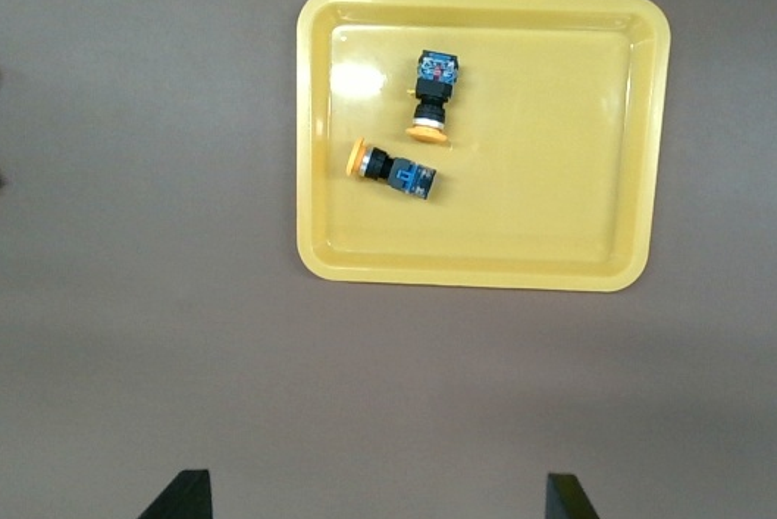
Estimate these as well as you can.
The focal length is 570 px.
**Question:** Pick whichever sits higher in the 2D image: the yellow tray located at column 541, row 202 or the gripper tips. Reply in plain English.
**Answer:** In the 2D image, the yellow tray located at column 541, row 202 appears higher than the gripper tips.

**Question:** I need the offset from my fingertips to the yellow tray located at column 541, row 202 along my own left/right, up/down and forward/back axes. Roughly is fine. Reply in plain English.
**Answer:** 13 cm right, 9 cm up and 40 cm forward in the gripper frame.

